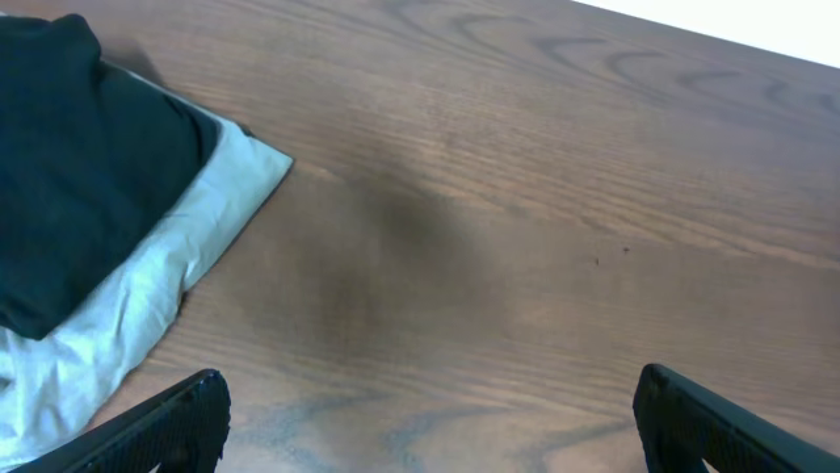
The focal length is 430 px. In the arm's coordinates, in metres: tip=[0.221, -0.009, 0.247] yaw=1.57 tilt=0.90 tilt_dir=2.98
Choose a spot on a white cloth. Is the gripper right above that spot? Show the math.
White cloth: pixel (62, 372)
Spot straight below the gripper: (352, 417)
Error right in the picture ≈ -0.181 m
Error up in the picture ≈ 0.021 m
Picture right, in the arm's axes = (cos(yaw), sin(yaw)) = (cos(1.57), sin(1.57)) = (0.001, 1.000)
Picture up, in the arm's axes = (-sin(yaw), cos(yaw)) = (-1.000, 0.001)
Move = error right · picture right + error up · picture up = -0.181 · (0.001, 1.000) + 0.021 · (-1.000, 0.001) = (-0.021, -0.181) m
Target = tip + move = (0.221, -0.009) + (-0.021, -0.181) = (0.200, -0.190) m
Length of the move = √((-0.021)² + (-0.181)²) = 0.182 m
Lined up (within 0.02 m)? 0.182 ≥ 0.02, so no
